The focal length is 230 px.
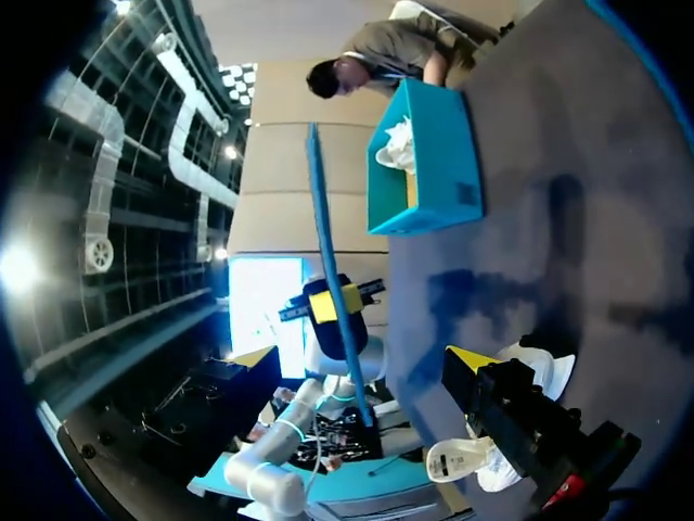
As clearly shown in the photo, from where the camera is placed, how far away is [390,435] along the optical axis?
111.0cm

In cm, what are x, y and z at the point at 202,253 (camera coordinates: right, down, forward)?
(-383.8, -32.7, 449.2)

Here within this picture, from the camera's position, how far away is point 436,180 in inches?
13.88

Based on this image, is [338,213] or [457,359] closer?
[457,359]

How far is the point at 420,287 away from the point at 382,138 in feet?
1.507

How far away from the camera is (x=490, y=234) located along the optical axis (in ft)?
1.188

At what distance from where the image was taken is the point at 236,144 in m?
4.513

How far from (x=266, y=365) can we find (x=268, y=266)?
183.6 centimetres

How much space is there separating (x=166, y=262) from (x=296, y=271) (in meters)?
3.791

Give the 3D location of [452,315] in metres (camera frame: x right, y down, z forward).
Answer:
(0.206, 0.110, 0.487)

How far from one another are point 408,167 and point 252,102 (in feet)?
7.761

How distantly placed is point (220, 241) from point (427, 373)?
19.463 feet

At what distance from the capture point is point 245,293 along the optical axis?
170.0cm

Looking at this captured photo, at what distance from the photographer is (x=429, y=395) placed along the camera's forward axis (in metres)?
0.560

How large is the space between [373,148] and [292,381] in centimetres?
228.5

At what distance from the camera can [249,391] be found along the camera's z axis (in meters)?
0.065

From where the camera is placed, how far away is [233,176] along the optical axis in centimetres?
471.6

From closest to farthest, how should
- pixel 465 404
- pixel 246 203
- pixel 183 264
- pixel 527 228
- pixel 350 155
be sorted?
1. pixel 465 404
2. pixel 527 228
3. pixel 246 203
4. pixel 350 155
5. pixel 183 264

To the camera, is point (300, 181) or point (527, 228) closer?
point (527, 228)

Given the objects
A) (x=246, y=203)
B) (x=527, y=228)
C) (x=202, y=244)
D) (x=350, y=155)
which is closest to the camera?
(x=527, y=228)

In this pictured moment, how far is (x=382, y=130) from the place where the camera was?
1.842 feet

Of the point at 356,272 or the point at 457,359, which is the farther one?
the point at 356,272

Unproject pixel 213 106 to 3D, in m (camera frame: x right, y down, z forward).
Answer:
(-3.502, -3.751, 3.483)
